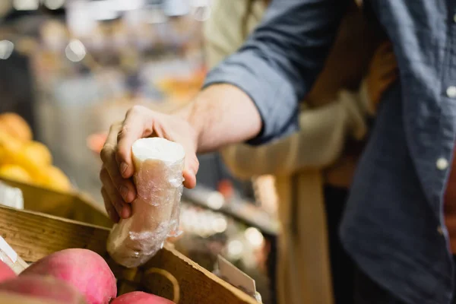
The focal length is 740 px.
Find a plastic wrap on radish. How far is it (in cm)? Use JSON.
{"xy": [150, 201], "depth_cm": 88.4}
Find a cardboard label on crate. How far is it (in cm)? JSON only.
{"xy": [235, 276], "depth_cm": 88.7}
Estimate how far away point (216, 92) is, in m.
1.194
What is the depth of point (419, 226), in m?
1.303
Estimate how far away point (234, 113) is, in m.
1.177
